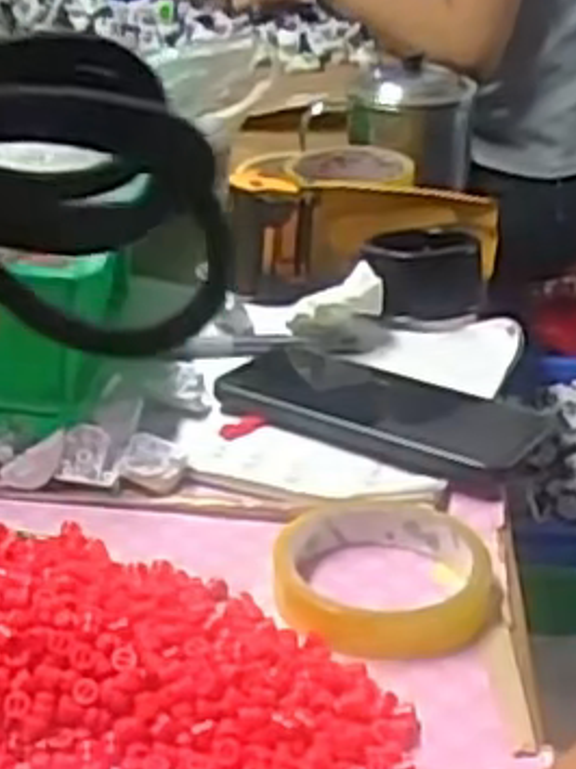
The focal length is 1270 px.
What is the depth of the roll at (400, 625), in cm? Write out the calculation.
Edge pixels: (273, 583), (497, 583)
Physical size across the line of sight ≈ 9.4 cm
Size in the image = 497 − 273 = 224 px
Depth = focal length × physical size ÷ size in the image = 1270 × 9.4 ÷ 224 = 53.3 cm
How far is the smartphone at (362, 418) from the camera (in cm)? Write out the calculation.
Edge pixels: (218, 378), (534, 457)
Physical size across the line of sight ≈ 17.0 cm
Size in the image = √((534 − 218)² + (457 − 378)²) = 326 px
Depth = focal length × physical size ÷ size in the image = 1270 × 17.0 ÷ 326 = 66.2 cm
